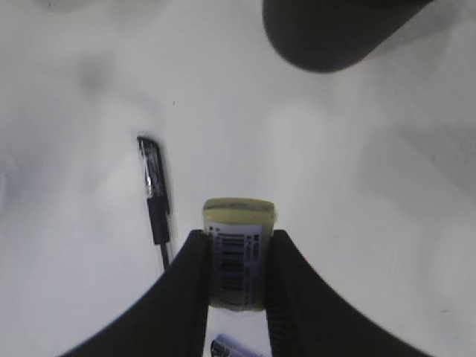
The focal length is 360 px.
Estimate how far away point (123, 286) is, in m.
0.240
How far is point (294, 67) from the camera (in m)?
0.235
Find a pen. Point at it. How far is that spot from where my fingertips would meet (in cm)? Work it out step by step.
Where the fingertips would meet: pixel (235, 240), depth ≈ 12.1 cm
Pen: pixel (156, 189), depth ≈ 23.3 cm
Ahead = object depth - fingertip depth = 23.3 - 12.1 = 11.2 cm
Right of the fingertips ≈ -5.2 cm
Down from the fingertips ≈ -0.9 cm
Distance = sqrt(ahead^2 + right^2 + down^2) = sqrt(11.2^2 + (-5.2)^2 + (-0.9)^2) = 12.4 cm
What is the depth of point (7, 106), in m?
0.241
